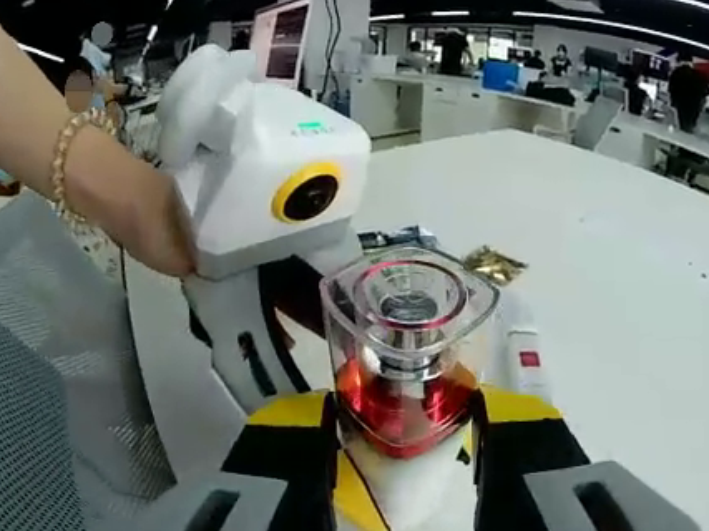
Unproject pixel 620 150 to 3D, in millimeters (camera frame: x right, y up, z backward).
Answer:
(1667, 715, -1669)

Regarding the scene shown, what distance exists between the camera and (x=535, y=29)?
4.285 metres

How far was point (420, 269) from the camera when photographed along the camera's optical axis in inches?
3.66

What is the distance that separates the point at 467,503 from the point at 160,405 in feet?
0.775

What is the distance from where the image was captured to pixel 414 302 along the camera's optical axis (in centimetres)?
8.5

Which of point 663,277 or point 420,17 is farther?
point 420,17

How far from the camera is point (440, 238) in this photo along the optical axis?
0.446 metres

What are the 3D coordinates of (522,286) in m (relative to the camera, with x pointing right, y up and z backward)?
(0.180, -0.025, -0.349)

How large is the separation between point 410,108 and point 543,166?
343.6 cm

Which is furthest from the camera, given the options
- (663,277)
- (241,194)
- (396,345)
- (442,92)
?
(442,92)

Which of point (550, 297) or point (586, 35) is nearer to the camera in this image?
point (550, 297)

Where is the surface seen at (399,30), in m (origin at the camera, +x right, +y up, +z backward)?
(0.637, 3.948, -4.937)

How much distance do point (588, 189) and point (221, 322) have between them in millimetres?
719

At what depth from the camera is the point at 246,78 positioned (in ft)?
0.376

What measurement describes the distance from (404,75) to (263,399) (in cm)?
377.6

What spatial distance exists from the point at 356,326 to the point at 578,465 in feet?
0.204

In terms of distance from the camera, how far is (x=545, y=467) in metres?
0.059

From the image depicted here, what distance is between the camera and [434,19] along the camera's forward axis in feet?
15.386

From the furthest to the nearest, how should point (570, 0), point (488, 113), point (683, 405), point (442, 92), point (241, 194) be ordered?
point (570, 0) > point (442, 92) > point (488, 113) > point (683, 405) > point (241, 194)

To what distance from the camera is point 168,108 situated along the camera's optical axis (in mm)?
105

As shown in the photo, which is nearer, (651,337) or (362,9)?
(651,337)

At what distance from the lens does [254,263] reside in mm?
141

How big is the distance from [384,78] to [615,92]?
268.8cm
